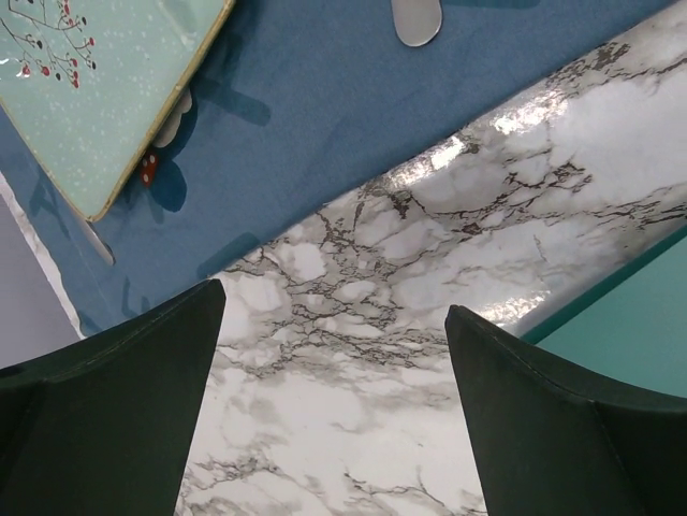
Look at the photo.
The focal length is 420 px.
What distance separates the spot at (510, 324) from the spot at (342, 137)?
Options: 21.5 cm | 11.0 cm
11.0 cm
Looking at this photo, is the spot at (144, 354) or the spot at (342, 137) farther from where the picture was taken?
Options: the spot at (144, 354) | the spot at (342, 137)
the spot at (342, 137)
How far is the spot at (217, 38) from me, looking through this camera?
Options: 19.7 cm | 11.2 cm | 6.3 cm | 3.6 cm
19.7 cm
